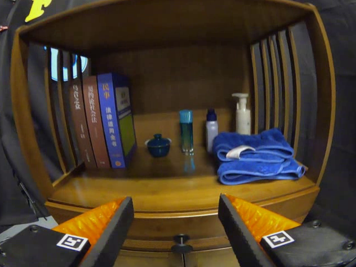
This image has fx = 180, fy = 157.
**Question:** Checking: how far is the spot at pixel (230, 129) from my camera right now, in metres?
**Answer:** around 0.591 metres

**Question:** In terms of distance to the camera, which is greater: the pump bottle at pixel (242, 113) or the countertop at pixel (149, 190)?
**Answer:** the pump bottle

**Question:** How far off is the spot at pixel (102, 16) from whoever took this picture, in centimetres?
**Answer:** around 22.1 centimetres

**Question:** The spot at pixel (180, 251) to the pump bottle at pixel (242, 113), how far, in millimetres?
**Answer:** around 421 millimetres

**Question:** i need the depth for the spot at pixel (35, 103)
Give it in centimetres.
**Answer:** around 81.2 centimetres

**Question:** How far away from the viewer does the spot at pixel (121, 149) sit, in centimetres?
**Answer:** around 43.6 centimetres

